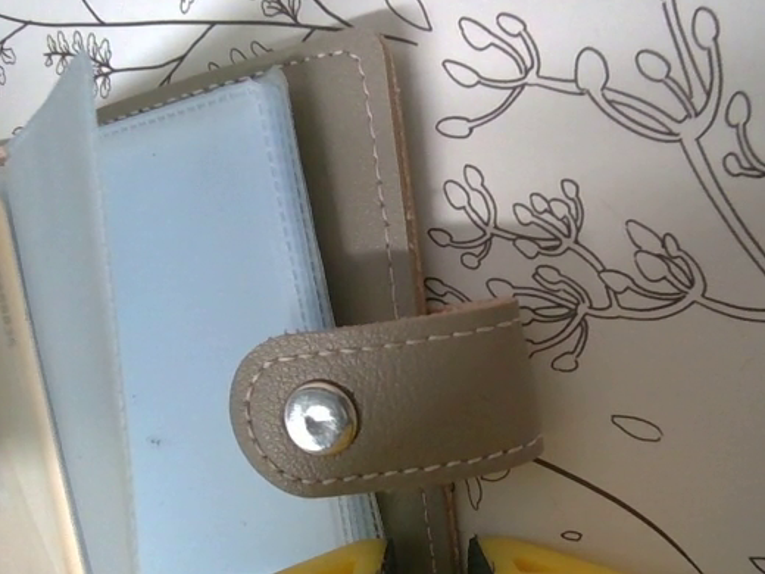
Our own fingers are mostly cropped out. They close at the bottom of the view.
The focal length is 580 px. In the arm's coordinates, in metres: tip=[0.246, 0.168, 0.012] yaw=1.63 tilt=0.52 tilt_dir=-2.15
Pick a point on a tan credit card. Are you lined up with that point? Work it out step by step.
Tan credit card: pixel (16, 549)
Where the gripper would land: (435, 563)
Offset right in the picture ≈ -0.097 m
Offset up in the picture ≈ -0.012 m, ignoring height (the point only appears above the landing spot because of the viewpoint)
Picture right, in the arm's axes = (cos(yaw), sin(yaw)) = (cos(1.63), sin(1.63)) = (-0.059, 0.998)
Picture up, in the arm's axes = (-sin(yaw), cos(yaw)) = (-0.998, -0.059)
Move = offset right · picture right + offset up · picture up = -0.097 · (-0.059, 0.998) + (-0.012) · (-0.998, -0.059) = (0.018, -0.096) m
Target = tip + move = (0.246, 0.168) + (0.018, -0.096) = (0.264, 0.072) m
Distance to move = √(0.018² + (-0.096)²) = 0.098 m
Lined up (within 0.02 m)? 0.098 ≥ 0.02, so no
